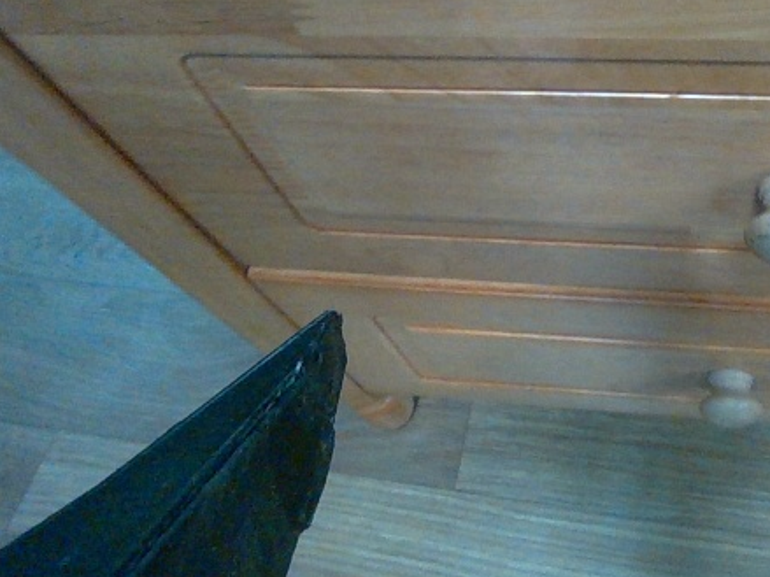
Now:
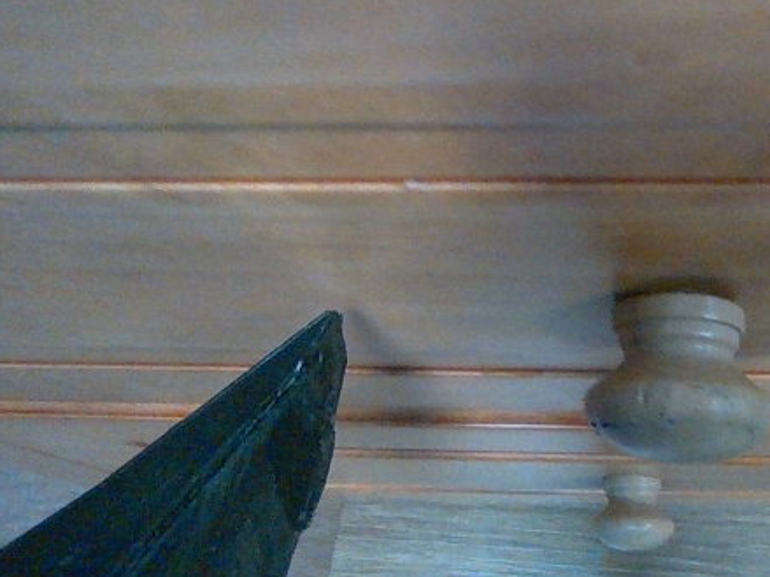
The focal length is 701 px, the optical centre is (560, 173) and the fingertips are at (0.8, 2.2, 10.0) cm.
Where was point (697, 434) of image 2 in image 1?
out of view
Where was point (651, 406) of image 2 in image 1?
out of view
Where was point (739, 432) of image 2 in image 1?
out of view
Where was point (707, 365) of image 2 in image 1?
out of view
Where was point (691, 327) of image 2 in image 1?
out of view
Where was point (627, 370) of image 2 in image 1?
out of view
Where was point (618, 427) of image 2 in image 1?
[769, 235]
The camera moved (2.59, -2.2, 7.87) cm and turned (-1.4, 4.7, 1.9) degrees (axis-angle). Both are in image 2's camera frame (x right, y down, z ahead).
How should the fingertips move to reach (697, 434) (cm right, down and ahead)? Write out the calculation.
In image 1: out of view, so can't triangulate
Estimated depth ≈ 8.3 cm
Right of the camera = (x - centre x) * depth / focal length = (697 - 560) * 8.3 / 701 = 1.6 cm
Down from the camera = (y - centre y) * depth / focal length = (434 - 173) * 8.3 / 701 = 3.1 cm
From the fingertips = (right, down, depth) - fingertips = (1.6, 3.1, 8.3) - (0.8, 2.2, 10.0) = (0.8, 0.9, -1.7) cm
Between the fingers? yes
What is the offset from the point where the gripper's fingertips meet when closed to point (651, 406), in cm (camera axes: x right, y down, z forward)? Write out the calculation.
In image 1: out of view, so can't triangulate
Estimated depth ≈ 8.2 cm
Right of the camera = (x - centre x) * depth / focal length = (651 - 560) * 8.2 / 701 = 1.1 cm
Down from the camera = (y - centre y) * depth / focal length = (406 - 173) * 8.2 / 701 = 2.7 cm
From the fingertips = (right, down, depth) - fingertips = (1.1, 2.7, 8.2) - (0.8, 2.2, 10.0) = (0.3, 0.5, -1.8) cm
Between the fingers? yes
